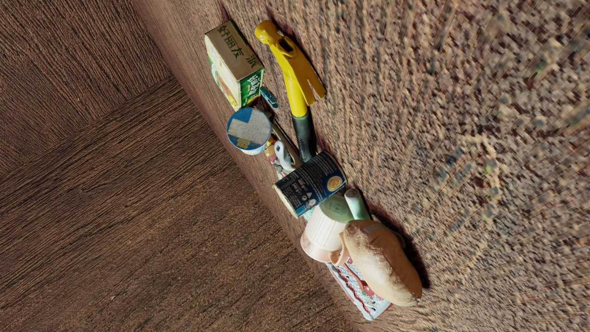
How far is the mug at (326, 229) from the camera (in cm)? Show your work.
Endpoints: (335, 194), (335, 265)
Actual size: about 13.3 cm
Apparent size = 265 - 194 = 71 px
Focal length: about 420 px
Distance from the camera = focal length * actual size / apparent size = 420 * 13.3 / 71 = 78.7 cm
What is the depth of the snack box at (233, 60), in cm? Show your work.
Endpoints: (207, 32), (254, 103)
Actual size: about 17.8 cm
Apparent size = sqrt((254 - 207)^2 + (103 - 32)^2) = 85 px
Distance from the camera = focal length * actual size / apparent size = 420 * 17.8 / 85 = 88.0 cm
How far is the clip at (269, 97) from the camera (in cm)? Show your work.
Endpoints: (260, 86), (278, 108)
Actual size: about 5.5 cm
Apparent size = sqrt((278 - 260)^2 + (108 - 86)^2) = 28 px
Distance from the camera = focal length * actual size / apparent size = 420 * 5.5 / 28 = 82.5 cm
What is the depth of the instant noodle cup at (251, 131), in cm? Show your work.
Endpoints: (248, 107), (248, 155)
Actual size: about 10.9 cm
Apparent size = 155 - 107 = 48 px
Distance from the camera = focal length * actual size / apparent size = 420 * 10.9 / 48 = 95.4 cm
